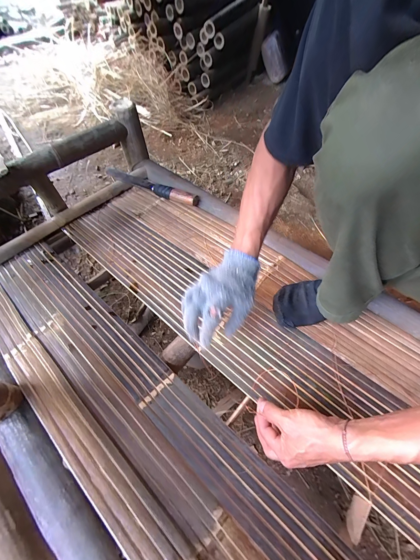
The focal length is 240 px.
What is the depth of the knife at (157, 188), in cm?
74.4
